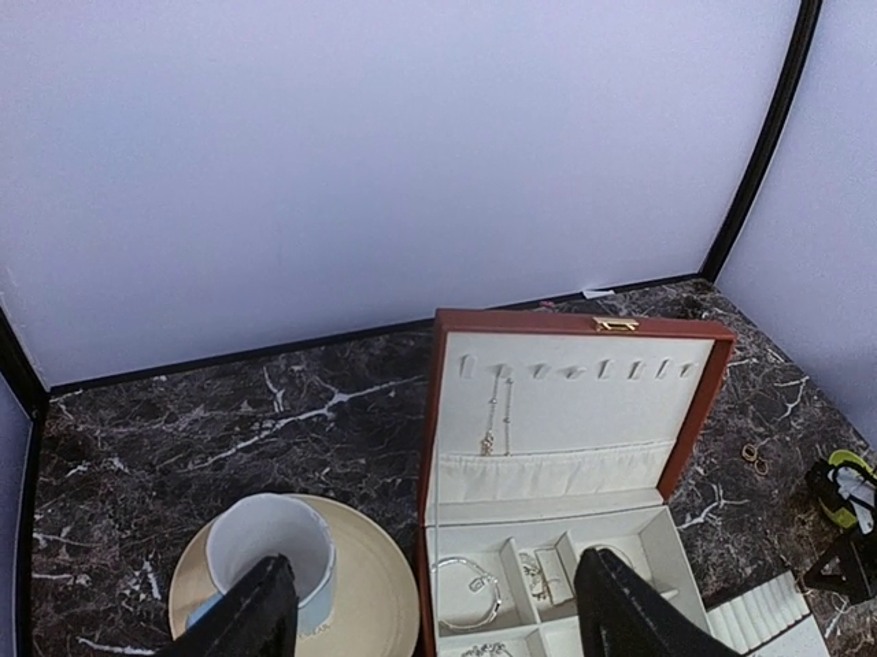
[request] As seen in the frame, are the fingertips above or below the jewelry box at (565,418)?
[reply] Below
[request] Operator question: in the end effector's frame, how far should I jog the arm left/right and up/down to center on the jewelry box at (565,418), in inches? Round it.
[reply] 4 in right, 4 in down
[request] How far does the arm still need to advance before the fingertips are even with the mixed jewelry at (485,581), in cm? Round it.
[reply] Approximately 18 cm
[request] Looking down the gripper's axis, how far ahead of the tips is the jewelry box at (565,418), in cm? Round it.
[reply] Approximately 22 cm
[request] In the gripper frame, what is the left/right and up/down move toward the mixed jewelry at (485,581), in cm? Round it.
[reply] 5 cm right, 25 cm down
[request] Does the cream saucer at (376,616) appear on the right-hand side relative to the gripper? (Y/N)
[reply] N
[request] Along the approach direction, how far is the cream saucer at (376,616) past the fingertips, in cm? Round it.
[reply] Approximately 14 cm
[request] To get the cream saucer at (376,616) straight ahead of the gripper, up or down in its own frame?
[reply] Down
